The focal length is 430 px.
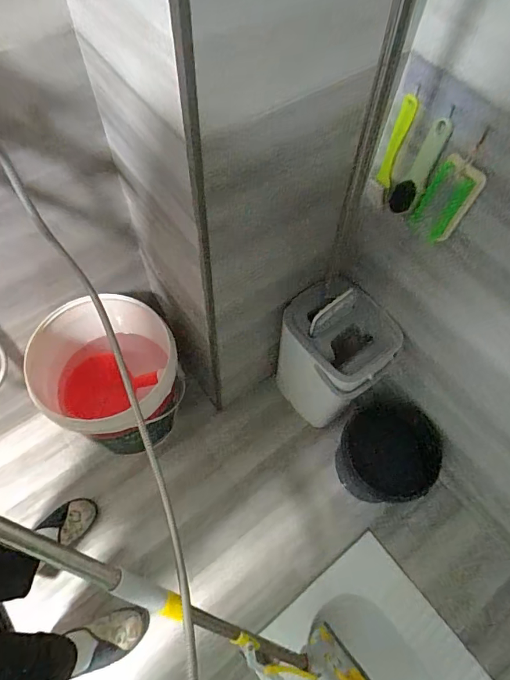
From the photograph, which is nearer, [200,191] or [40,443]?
[200,191]

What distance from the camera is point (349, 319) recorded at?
101.4 centimetres

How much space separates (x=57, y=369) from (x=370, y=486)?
35.08 inches

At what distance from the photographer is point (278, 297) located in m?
1.03

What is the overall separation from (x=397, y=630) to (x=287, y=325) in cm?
80.1

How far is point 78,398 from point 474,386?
1.01 metres

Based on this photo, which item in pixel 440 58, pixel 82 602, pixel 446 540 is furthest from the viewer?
pixel 446 540

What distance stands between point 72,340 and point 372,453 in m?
0.84

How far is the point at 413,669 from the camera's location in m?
1.02

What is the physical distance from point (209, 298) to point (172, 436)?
1.459 ft

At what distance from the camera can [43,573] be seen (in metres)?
1.04

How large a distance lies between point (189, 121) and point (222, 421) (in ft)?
2.83

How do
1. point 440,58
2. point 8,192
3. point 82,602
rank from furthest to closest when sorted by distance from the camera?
point 82,602 → point 8,192 → point 440,58

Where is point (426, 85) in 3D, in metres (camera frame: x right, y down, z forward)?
(0.248, -0.369, 0.618)

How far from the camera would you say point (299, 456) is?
120.5 centimetres

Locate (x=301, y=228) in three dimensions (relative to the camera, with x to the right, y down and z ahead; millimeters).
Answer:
(92, -222, 847)

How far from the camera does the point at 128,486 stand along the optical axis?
3.748 ft

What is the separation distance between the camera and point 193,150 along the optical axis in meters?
0.65

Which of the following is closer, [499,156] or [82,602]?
[499,156]

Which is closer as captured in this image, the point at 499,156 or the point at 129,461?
the point at 499,156

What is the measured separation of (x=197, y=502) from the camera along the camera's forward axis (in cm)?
116.5

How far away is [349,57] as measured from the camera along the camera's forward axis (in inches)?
25.83

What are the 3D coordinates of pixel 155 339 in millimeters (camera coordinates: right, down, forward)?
(-270, -2, 1158)
